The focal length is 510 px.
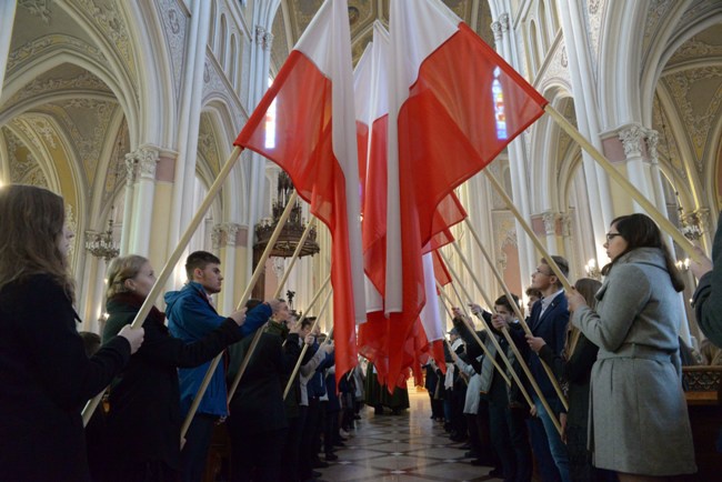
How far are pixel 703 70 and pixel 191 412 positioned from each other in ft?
45.1

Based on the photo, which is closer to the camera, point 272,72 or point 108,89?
point 108,89

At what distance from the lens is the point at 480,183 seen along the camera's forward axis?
63.2 ft

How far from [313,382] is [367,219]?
2.50 meters

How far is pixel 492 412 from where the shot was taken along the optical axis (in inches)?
158

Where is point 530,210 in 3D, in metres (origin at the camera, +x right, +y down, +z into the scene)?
(4.02, -0.72, 11.99)

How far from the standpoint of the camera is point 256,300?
311cm

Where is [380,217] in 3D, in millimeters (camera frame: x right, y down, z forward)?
(125, -154, 3258)

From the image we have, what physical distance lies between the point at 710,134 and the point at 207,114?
41.2 feet

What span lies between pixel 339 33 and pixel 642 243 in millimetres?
1979

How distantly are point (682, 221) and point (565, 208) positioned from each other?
13.8 ft

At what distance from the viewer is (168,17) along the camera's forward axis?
27.8 ft

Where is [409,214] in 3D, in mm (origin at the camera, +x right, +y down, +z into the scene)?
(264, -143, 2766)

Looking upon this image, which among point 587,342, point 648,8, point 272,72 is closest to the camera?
point 587,342

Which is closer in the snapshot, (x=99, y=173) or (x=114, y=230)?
(x=99, y=173)

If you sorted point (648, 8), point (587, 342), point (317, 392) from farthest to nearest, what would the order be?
1. point (648, 8)
2. point (317, 392)
3. point (587, 342)

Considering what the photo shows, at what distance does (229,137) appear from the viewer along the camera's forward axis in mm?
11602

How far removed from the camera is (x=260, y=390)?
117 inches

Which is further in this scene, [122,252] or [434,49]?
[122,252]

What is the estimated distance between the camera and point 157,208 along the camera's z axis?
8117mm

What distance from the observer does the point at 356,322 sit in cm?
257

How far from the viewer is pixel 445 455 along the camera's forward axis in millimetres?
5730

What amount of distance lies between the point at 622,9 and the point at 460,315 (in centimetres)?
650
